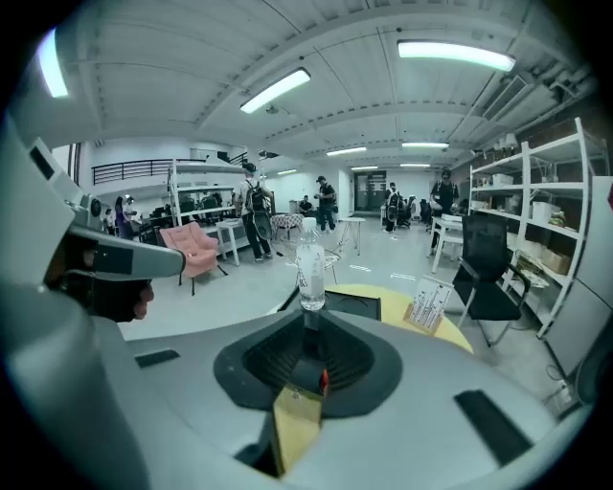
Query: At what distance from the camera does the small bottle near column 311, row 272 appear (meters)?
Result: 0.31 metres
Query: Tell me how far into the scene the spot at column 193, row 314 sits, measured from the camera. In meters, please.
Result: 1.23 metres
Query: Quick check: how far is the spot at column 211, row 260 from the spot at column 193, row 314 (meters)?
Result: 0.78 metres
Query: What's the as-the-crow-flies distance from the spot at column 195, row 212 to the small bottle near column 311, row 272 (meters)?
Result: 2.75 metres
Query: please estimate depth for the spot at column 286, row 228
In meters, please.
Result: 3.72 metres
